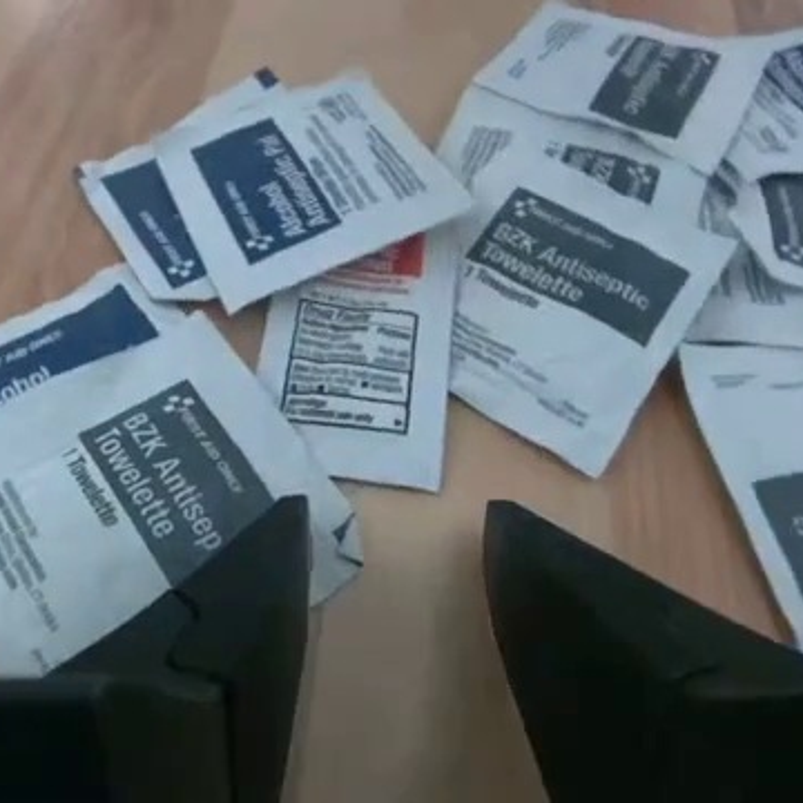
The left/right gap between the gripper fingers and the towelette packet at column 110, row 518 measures 42 millimetres to the left.
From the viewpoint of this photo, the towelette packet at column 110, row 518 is 105 millimetres away.
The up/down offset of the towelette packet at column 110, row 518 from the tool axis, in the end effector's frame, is 3 millimetres up.
